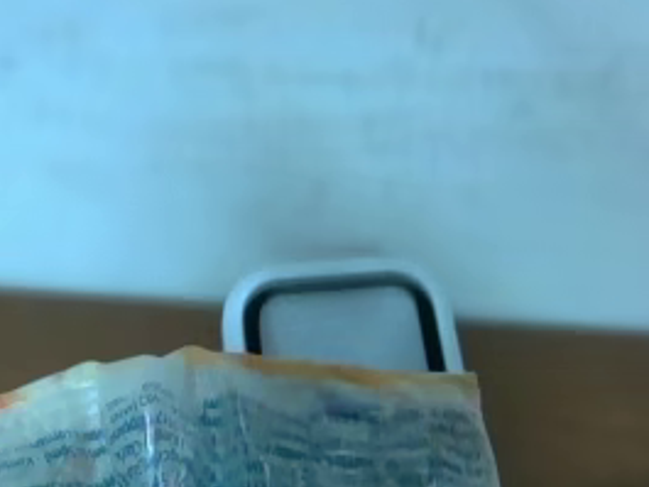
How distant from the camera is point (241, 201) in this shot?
357mm

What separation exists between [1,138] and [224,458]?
0.298 metres

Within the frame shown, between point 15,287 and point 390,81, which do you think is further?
point 15,287

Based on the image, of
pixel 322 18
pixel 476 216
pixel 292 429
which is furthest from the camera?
pixel 476 216

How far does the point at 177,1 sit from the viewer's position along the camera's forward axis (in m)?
0.286

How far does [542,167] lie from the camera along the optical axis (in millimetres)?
343

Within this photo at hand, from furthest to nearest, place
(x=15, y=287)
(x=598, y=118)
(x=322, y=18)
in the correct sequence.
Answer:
(x=15, y=287) → (x=598, y=118) → (x=322, y=18)

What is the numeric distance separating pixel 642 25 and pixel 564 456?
0.188 metres

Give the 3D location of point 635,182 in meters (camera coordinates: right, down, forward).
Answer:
(0.122, -0.024, 0.348)

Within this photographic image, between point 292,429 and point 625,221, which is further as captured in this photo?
point 625,221

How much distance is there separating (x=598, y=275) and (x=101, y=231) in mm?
231

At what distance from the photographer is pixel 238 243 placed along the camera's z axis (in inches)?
14.77

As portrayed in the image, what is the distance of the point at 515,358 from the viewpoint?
413 mm

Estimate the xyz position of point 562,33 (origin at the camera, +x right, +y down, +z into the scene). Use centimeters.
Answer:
(8.0, -7.2, 29.9)

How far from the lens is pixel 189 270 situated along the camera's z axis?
39.0 cm

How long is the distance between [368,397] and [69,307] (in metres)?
0.357

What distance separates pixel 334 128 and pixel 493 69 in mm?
62

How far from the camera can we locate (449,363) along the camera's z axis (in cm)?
30.4

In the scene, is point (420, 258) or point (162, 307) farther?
point (162, 307)

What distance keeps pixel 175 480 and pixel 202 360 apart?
13 millimetres

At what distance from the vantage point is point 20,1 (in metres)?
0.284

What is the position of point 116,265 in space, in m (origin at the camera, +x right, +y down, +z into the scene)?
(-0.105, 0.011, 0.389)

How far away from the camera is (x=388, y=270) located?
0.325 m
